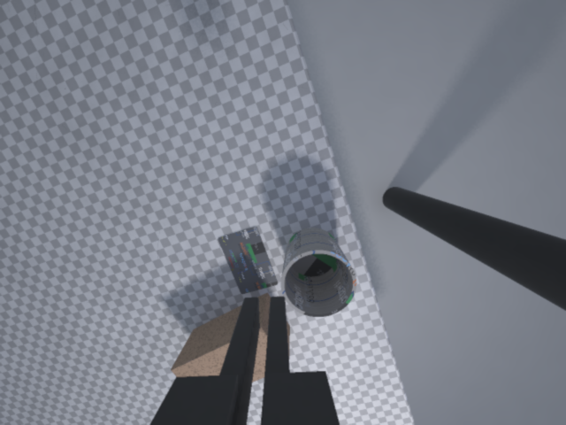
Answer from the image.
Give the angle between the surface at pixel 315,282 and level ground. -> 88°
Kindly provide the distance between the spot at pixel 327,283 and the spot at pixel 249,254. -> 10.3cm
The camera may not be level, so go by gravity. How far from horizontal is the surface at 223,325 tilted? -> 90°
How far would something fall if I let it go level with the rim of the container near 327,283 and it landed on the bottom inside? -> 6.8cm
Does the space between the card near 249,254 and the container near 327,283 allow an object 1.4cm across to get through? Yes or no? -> Yes
